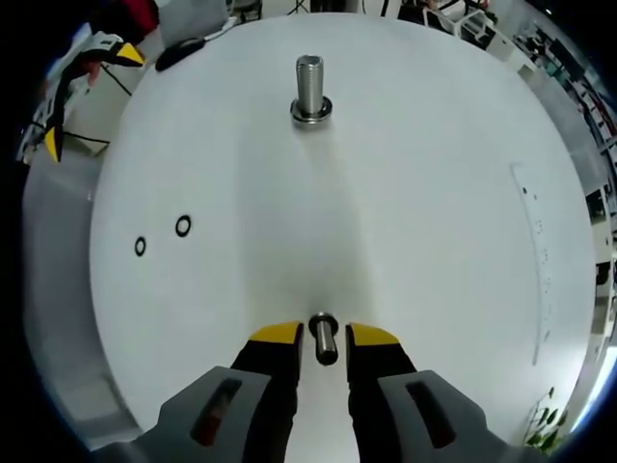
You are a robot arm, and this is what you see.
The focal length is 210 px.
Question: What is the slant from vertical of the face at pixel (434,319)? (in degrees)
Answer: 90°

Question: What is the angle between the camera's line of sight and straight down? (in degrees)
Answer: 12°

